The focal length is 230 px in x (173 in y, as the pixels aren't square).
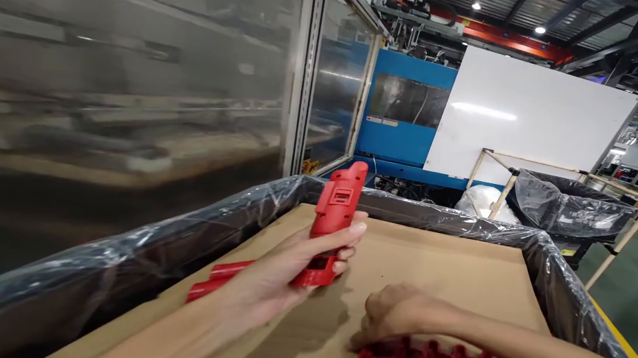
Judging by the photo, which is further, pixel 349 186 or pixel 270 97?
pixel 270 97

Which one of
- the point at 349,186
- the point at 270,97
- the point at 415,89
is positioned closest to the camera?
the point at 349,186

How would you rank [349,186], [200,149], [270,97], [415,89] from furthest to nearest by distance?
[415,89]
[270,97]
[200,149]
[349,186]

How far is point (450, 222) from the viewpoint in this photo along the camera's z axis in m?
0.49

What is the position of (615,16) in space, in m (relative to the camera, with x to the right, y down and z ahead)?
(8.075, -6.834, 3.385)

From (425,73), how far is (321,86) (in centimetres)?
68.3

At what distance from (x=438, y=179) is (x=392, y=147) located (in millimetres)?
448

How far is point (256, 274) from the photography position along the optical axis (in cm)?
22.4

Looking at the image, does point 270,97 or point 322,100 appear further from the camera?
point 322,100

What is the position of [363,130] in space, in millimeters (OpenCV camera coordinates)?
(247, -431, 1655)

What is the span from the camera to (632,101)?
0.69 meters

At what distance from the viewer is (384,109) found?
1644 millimetres

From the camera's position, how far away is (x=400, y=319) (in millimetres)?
245

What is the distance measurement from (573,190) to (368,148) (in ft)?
5.35

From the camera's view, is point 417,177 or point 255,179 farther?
point 417,177

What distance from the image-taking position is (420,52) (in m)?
1.61

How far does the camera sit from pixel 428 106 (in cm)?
144.9

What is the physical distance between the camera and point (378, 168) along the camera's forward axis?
178.3 centimetres

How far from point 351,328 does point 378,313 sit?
0.272 ft

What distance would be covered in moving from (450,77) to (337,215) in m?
1.46

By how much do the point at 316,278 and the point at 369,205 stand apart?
0.35 meters

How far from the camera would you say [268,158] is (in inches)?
37.30

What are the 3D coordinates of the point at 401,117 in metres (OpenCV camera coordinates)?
(0.484, -0.569, 1.584)
